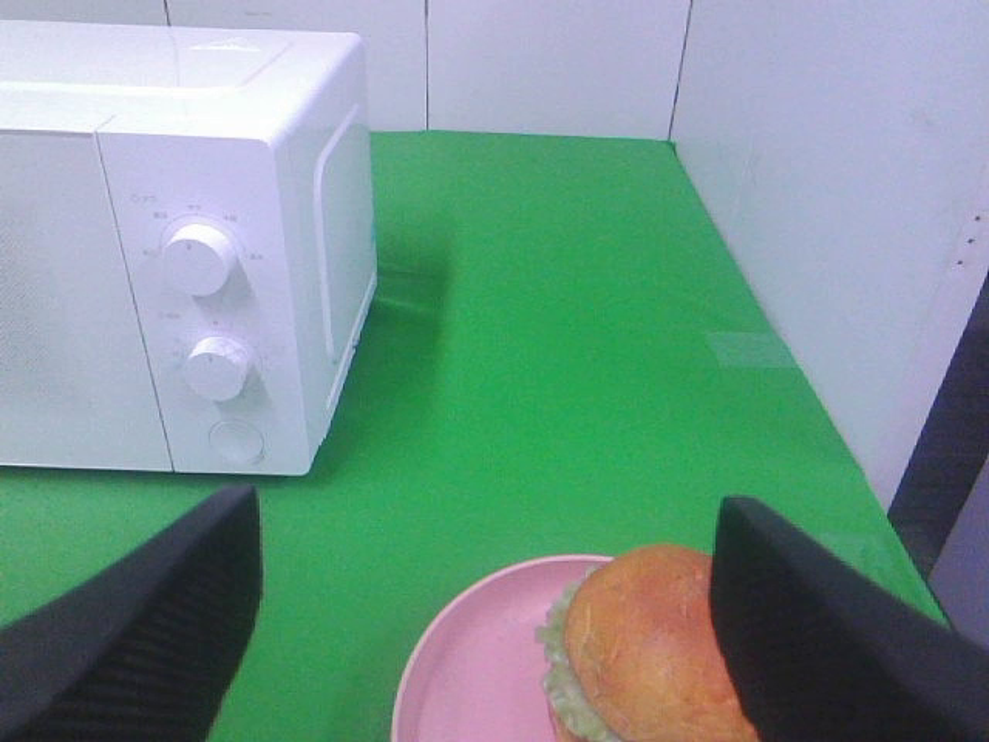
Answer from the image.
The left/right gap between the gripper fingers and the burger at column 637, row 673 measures 5.8 centimeters to the right.
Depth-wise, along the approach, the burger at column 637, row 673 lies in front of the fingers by 13.6 centimeters.
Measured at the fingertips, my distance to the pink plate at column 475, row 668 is 32.1 centimeters.
